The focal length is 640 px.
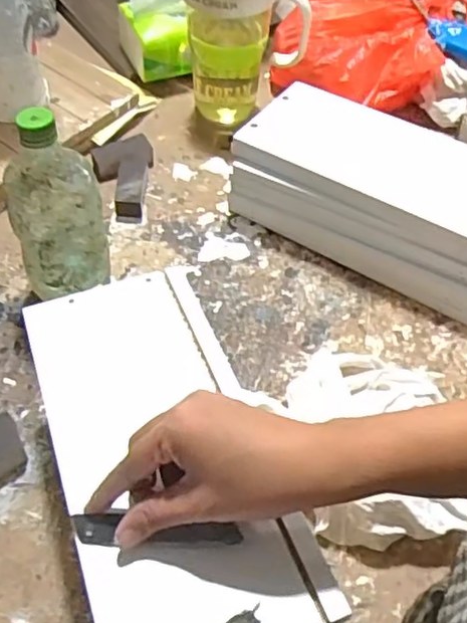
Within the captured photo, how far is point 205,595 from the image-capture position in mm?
356

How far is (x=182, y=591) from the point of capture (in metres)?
0.358

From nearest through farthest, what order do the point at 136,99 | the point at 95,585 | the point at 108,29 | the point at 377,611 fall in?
the point at 95,585
the point at 377,611
the point at 136,99
the point at 108,29

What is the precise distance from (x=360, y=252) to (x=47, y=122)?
1.055ft

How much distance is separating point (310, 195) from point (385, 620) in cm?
37.6

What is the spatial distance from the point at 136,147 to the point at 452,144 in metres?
0.345

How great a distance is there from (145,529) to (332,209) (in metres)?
0.375

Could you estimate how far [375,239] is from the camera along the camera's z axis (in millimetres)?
625

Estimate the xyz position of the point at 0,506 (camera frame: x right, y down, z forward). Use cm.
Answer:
(-18.3, 15.3, 51.3)

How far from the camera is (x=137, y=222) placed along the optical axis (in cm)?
70.1

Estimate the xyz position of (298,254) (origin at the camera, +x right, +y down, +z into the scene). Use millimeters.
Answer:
(69, -60, 676)

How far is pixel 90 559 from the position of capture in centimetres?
37.3

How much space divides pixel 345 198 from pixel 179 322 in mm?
222

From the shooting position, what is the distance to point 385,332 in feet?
2.012

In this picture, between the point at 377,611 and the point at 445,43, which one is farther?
the point at 445,43

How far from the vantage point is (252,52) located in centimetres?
73.5

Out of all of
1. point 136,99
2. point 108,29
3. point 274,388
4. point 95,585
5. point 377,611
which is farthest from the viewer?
point 108,29

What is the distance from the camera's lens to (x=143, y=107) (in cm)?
79.6

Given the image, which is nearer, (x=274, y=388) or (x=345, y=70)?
(x=274, y=388)

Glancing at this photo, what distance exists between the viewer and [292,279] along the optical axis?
2.154ft

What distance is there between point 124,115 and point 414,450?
0.587m

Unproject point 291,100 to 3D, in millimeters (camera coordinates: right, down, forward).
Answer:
(63, -228, 685)

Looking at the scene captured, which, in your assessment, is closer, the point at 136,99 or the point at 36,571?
the point at 36,571
